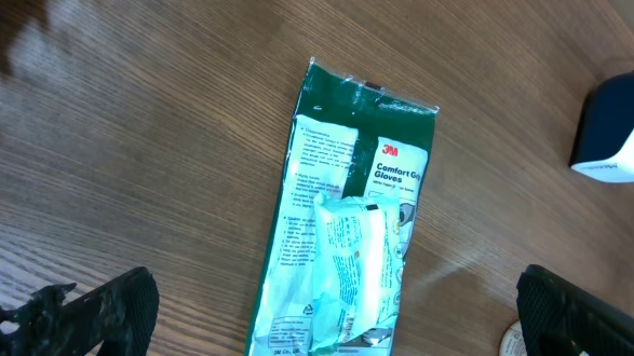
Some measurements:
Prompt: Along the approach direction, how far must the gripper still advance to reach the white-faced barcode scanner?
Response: 26.4 centimetres

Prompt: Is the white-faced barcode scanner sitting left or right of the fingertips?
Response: right

